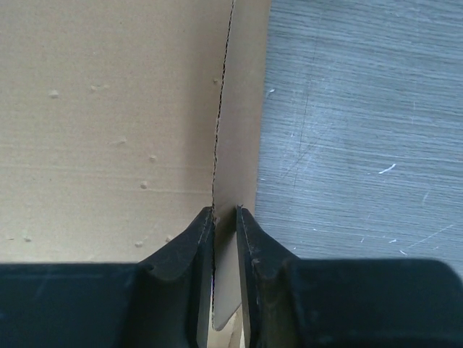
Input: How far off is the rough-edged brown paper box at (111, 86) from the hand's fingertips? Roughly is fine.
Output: Around 11 centimeters
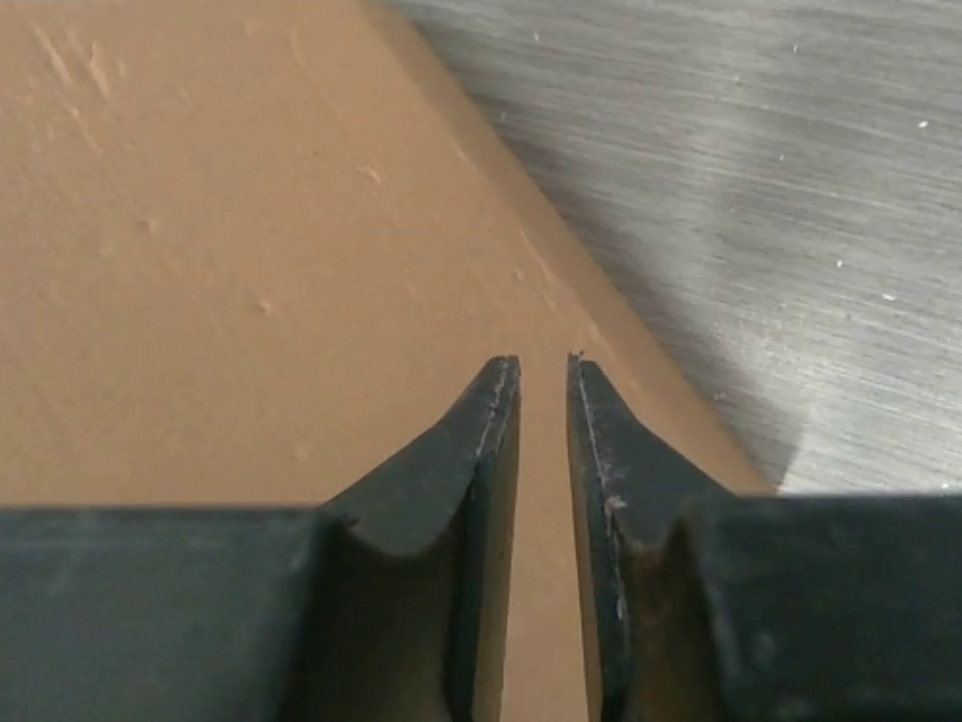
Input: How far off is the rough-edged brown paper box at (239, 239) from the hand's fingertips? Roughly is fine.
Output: Around 12 centimeters
